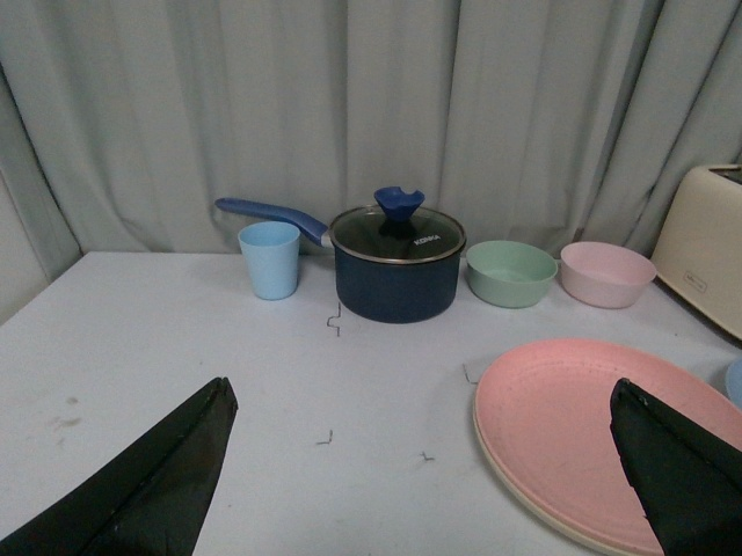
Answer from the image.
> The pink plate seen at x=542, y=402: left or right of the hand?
Hmm, right.
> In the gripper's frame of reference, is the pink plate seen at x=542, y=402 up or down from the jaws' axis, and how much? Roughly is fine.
Nudge it 0.25m down.
